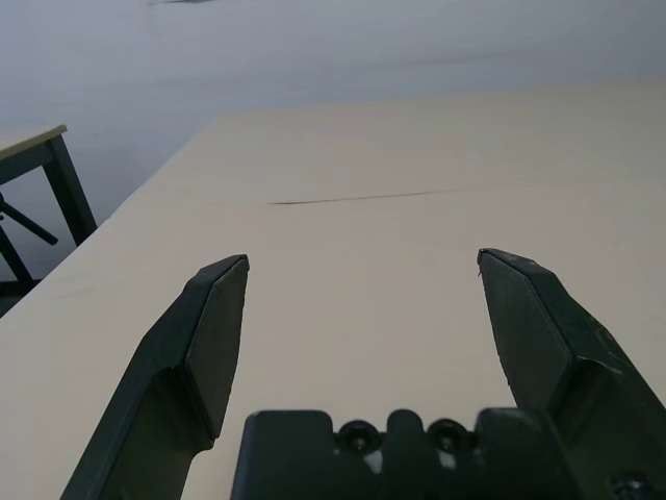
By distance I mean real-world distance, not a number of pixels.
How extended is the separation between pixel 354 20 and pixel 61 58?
31.72 inches

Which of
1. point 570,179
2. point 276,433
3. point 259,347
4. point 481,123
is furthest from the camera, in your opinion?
point 481,123

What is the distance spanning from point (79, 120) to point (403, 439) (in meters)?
1.439

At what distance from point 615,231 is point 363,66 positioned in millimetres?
844

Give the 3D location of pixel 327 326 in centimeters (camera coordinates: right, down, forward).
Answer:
(-0.4, 4.8, 26.2)

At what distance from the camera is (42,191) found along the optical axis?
128.6 centimetres

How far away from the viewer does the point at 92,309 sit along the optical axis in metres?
0.292

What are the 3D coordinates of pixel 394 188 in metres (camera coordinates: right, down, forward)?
(0.070, -0.072, 0.466)

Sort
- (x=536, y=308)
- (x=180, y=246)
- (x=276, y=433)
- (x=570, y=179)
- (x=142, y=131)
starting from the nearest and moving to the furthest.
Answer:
(x=276, y=433) → (x=536, y=308) → (x=180, y=246) → (x=570, y=179) → (x=142, y=131)

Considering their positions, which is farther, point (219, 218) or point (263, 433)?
point (219, 218)

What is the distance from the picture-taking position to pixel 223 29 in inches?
40.68

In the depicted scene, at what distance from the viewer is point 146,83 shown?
112.8cm

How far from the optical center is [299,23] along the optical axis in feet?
3.296

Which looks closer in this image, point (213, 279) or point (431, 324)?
point (213, 279)

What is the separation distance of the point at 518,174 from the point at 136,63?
106.0 cm

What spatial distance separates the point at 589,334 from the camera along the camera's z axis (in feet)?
0.257

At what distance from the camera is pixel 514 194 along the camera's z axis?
0.429m

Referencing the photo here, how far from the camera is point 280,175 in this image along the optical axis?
52.8 cm

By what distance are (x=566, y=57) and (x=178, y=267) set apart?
1064 mm

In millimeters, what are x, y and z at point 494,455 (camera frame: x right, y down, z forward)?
(24, 30, 59)

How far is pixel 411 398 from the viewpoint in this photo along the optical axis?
0.686 feet

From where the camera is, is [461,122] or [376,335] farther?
[461,122]

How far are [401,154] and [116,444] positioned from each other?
0.555 meters
